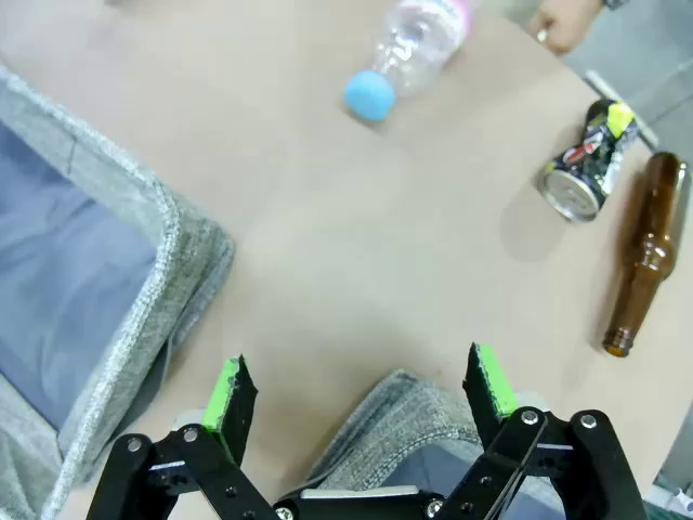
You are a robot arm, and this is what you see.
[INFO] estimated depth of pixel <288, 463>: 23.9cm
[INFO] distance from camera to the brown bottle: 25.7cm
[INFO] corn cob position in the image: no corn cob in view
[INFO] pixel <414, 121> z-depth: 27.4cm
